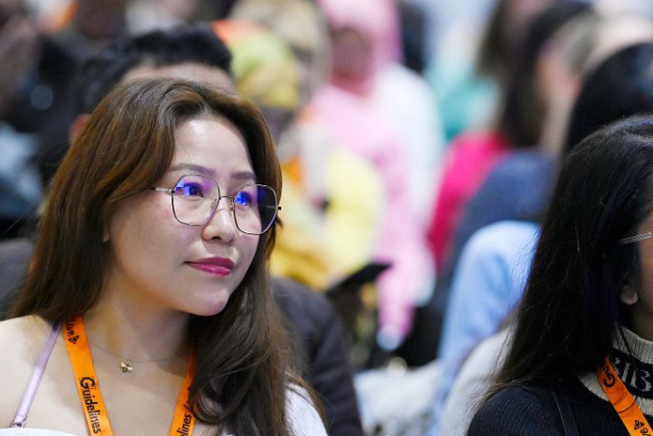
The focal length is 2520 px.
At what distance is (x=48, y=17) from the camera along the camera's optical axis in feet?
46.3

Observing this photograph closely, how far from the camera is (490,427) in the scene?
454cm

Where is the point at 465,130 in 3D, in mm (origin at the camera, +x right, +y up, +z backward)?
(760, 480, -13760)

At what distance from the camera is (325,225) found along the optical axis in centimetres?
882

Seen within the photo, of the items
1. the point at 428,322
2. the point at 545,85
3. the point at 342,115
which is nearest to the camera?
the point at 428,322

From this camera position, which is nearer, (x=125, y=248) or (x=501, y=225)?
(x=125, y=248)

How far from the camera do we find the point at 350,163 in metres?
9.33

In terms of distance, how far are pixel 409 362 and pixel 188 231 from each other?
381cm

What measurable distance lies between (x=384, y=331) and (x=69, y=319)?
5005mm

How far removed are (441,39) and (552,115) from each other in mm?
8093

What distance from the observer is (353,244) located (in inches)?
356

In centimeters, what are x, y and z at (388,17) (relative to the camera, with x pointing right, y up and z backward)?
(32, 103, -1294)

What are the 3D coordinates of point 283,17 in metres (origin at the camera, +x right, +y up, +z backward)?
(-0.17, 0.78, -9.79)

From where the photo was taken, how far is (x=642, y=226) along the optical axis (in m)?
4.61

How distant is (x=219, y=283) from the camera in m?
4.44

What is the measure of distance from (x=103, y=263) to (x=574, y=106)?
2327 mm

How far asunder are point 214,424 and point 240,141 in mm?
516

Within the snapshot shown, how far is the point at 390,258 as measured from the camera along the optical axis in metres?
10.1

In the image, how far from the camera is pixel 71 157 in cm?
455

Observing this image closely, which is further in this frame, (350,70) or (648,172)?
(350,70)

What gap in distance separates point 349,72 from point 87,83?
19.1 ft

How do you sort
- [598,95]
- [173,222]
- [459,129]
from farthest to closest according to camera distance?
[459,129] → [598,95] → [173,222]

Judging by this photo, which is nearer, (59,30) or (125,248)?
(125,248)
